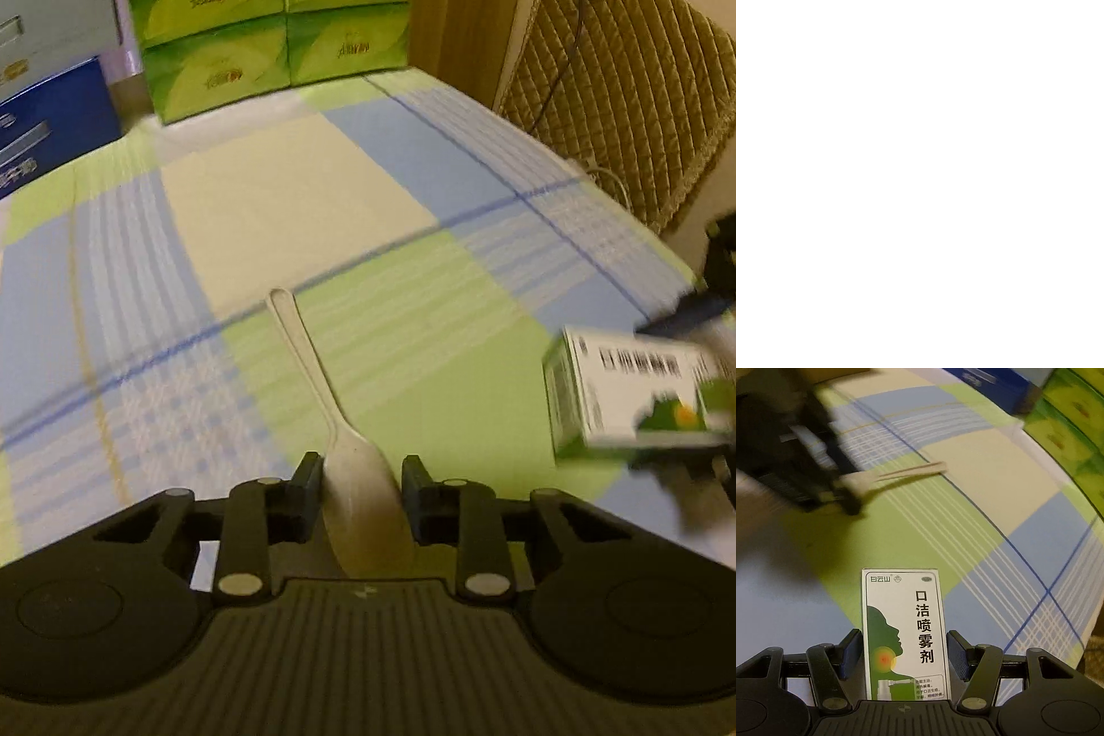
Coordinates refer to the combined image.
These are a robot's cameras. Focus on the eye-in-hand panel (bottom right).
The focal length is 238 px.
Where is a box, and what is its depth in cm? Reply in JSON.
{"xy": [906, 638], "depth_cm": 13.0}
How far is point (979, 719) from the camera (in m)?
0.048
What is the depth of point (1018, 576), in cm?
22.0
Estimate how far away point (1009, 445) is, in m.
0.299
